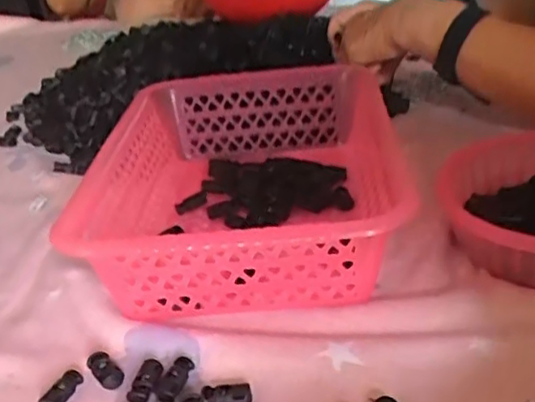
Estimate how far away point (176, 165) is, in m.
0.47
